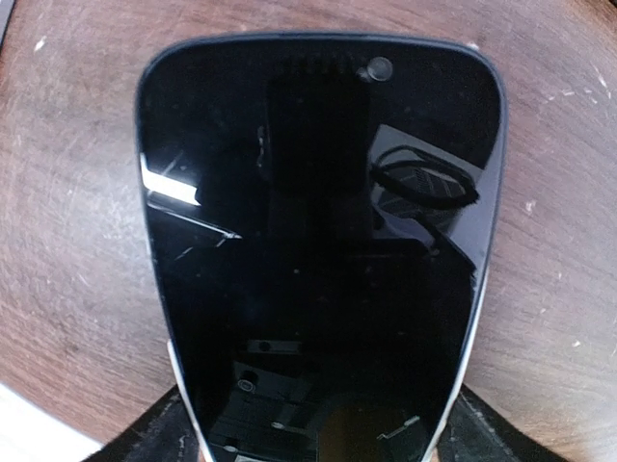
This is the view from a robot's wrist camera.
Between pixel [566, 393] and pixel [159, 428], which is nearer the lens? Pixel [159, 428].
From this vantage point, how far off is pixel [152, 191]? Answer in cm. Close to 7.3 cm.
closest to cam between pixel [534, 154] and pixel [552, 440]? Pixel [534, 154].
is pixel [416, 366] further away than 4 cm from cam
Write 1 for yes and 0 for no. 1
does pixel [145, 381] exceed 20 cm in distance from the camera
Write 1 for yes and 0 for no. 0
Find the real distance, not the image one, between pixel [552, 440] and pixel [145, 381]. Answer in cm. roughly 18.1 cm
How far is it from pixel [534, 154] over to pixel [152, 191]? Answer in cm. Approximately 9.9 cm.
